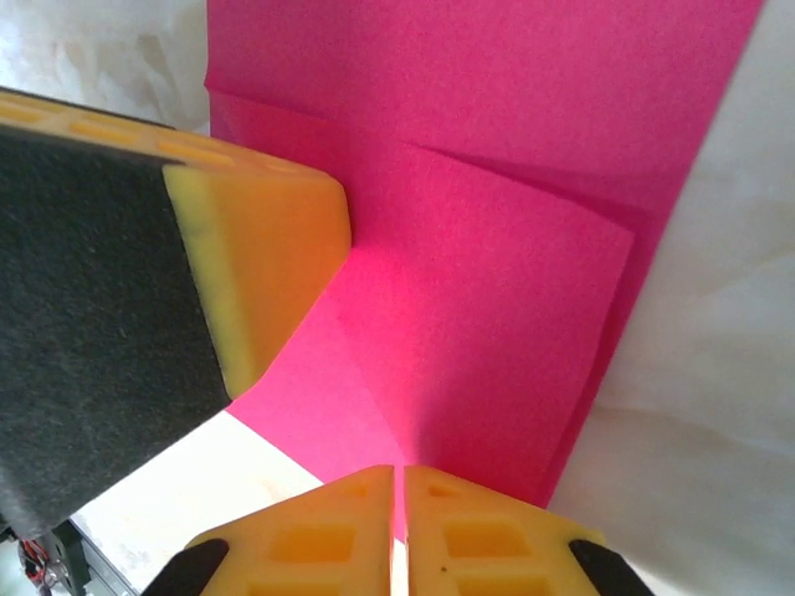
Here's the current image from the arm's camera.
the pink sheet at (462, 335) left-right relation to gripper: right
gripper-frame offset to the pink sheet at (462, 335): right by 11 mm, up by 28 mm, forward by 10 mm
